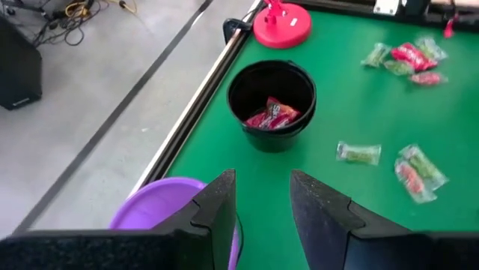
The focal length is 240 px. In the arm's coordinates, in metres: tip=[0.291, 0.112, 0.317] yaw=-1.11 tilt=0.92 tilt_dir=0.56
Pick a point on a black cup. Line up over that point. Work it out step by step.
Black cup: pixel (272, 116)
Going straight down, the gripper lands at: (276, 258)
Offset right in the image ≈ 0.012 m
Offset up in the image ≈ 0.243 m
Image right, in the arm's axes = (cos(yaw), sin(yaw)) = (cos(-1.11), sin(-1.11)) = (0.445, -0.896)
Image up, in the arm's axes = (-sin(yaw), cos(yaw)) = (0.896, 0.445)
Move = offset right · image right + offset up · image up = 0.012 · (0.445, -0.896) + 0.243 · (0.896, 0.445) = (0.223, 0.097) m
Target = tip + move = (0.291, 0.112) + (0.223, 0.097) = (0.514, 0.209) m
Distance to move = √(0.223² + 0.097²) = 0.243 m
Lined up to begin with (within 0.02 m)? 0.243 ≥ 0.02, so no
